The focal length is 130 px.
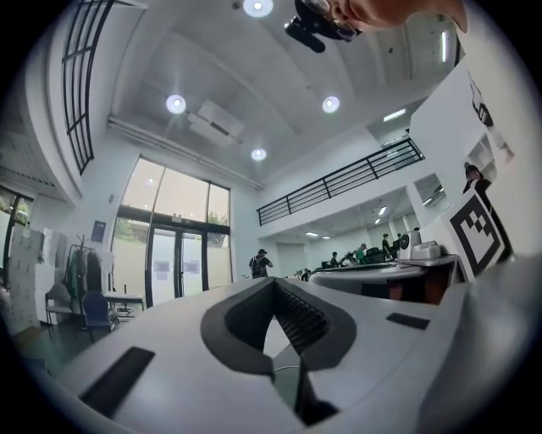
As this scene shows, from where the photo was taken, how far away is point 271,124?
14.393 ft

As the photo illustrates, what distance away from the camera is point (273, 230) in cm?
507.2

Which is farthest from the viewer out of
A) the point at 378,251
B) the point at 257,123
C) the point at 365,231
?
the point at 365,231

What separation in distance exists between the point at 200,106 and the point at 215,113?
0.598 meters

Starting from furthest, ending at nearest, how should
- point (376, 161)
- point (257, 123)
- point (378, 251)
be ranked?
1. point (257, 123)
2. point (376, 161)
3. point (378, 251)

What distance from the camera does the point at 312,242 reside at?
712.8 centimetres

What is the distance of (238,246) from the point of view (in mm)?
4554

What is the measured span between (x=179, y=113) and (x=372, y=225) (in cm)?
946.3

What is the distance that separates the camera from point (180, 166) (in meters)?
3.780

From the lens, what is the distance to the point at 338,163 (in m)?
4.106

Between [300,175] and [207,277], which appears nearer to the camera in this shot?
[207,277]

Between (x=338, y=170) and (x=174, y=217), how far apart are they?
552.6cm

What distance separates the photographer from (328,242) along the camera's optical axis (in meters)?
6.649

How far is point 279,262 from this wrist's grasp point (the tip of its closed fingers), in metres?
6.175

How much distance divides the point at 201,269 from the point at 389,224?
889.0 centimetres

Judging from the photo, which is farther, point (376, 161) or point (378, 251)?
point (376, 161)

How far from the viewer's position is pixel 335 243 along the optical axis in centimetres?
640.6

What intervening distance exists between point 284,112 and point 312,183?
2.875 meters

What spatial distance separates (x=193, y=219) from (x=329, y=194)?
459.5 centimetres

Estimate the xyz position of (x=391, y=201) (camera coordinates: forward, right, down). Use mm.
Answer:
(3700, 4345, -478)

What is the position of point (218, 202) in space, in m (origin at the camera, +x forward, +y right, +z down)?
(4.825, -2.208, -0.484)

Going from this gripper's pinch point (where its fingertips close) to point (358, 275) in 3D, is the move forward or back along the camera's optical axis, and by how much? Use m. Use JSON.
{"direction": "back", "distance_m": 0.024}

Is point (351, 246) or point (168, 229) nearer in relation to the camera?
point (168, 229)

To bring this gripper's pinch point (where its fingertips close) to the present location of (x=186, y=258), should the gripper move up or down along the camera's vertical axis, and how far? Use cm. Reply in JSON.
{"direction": "down", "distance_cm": 128.1}

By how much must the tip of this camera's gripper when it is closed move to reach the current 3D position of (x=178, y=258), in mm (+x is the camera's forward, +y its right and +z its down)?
(3015, -2803, 1259)

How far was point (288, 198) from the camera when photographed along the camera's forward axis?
505.2 cm

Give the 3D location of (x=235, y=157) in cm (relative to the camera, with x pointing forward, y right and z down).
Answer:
(543.0, -172.6, -261.4)
